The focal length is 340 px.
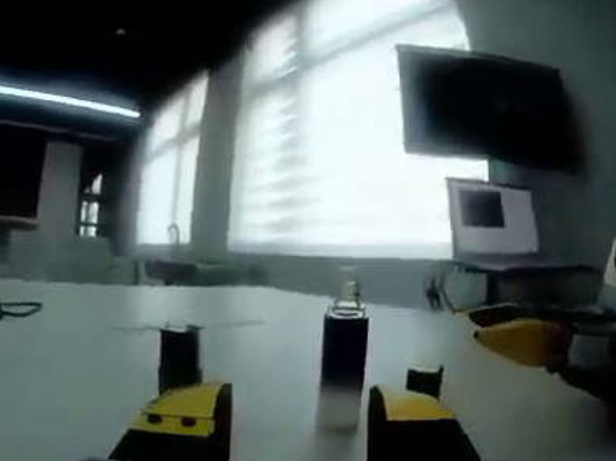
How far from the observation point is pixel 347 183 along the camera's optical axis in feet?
5.577

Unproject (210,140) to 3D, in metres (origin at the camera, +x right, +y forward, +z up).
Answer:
(-0.813, 2.725, 0.772)

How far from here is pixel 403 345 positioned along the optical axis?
0.475 meters

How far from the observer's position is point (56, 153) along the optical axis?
11.984 ft

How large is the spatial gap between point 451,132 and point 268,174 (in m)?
1.414

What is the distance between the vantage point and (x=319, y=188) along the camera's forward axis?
1828 mm

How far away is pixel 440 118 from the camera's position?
2.999 feet

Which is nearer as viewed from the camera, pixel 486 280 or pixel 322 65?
pixel 486 280

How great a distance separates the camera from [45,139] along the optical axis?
351.5 centimetres

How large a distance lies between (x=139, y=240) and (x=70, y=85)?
6.723 feet

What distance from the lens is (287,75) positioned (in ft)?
7.043

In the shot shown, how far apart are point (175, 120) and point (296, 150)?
2.058 m

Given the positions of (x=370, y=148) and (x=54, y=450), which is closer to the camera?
(x=54, y=450)

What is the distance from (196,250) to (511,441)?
8.880 ft

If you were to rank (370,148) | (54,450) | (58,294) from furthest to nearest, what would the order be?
(370,148) → (58,294) → (54,450)

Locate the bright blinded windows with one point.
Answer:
(320, 129)

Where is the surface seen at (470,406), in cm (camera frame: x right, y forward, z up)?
(14.4, 24.0, -14.9)

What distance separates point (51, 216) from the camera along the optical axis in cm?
360.8

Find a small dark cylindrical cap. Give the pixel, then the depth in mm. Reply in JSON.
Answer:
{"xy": [179, 356], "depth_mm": 172}
